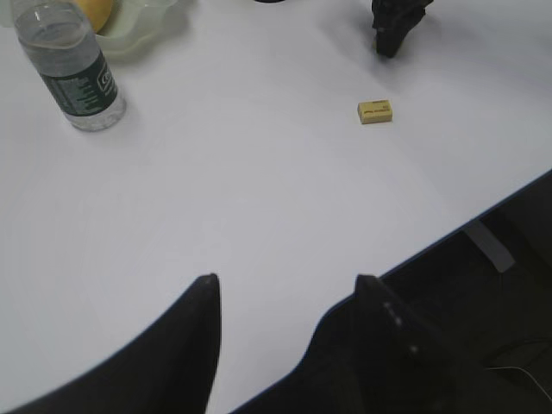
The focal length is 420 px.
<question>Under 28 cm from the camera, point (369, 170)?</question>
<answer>no</answer>
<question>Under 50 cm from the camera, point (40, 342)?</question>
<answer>yes</answer>
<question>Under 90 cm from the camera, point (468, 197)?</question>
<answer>yes</answer>
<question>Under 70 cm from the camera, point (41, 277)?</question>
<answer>yes</answer>
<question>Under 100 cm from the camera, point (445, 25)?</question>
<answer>yes</answer>
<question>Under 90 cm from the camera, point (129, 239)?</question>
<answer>yes</answer>
